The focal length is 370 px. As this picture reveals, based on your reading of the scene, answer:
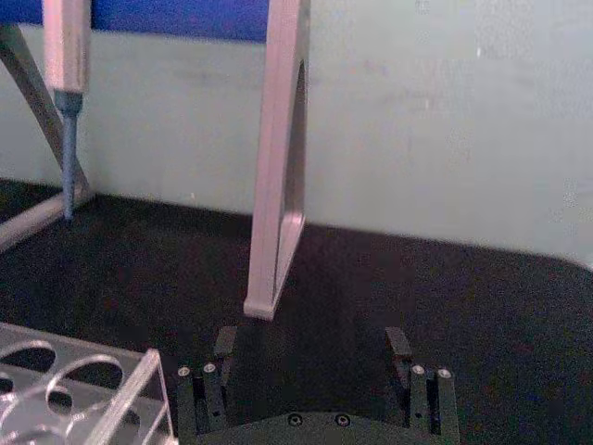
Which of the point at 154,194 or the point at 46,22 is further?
the point at 154,194

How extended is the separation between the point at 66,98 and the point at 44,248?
18.2cm

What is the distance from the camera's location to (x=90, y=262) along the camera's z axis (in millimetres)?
356

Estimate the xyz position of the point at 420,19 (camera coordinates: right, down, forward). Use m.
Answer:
(0.119, -0.192, 0.341)

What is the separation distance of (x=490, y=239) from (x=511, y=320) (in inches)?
5.24

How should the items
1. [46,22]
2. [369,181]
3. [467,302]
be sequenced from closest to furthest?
[46,22], [467,302], [369,181]

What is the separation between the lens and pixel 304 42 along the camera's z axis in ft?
0.906

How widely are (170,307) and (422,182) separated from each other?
11.60 inches

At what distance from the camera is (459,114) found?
0.373m

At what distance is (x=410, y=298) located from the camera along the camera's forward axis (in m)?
0.336

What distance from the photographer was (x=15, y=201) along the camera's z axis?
0.458 meters

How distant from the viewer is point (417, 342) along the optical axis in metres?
0.289

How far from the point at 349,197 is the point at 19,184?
45.2 cm

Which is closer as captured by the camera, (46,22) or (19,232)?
(46,22)

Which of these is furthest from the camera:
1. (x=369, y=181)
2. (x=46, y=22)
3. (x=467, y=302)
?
(x=369, y=181)

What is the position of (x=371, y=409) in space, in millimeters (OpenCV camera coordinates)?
(50, 123, 238)

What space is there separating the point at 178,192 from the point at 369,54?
0.935ft

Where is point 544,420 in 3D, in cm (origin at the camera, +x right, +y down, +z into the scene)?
(16.3, 12.9, 23.6)

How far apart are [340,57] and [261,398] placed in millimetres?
319

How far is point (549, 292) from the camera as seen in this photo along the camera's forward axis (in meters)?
0.359

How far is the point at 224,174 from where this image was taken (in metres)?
0.456

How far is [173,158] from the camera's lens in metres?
0.457

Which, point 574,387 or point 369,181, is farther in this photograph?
point 369,181
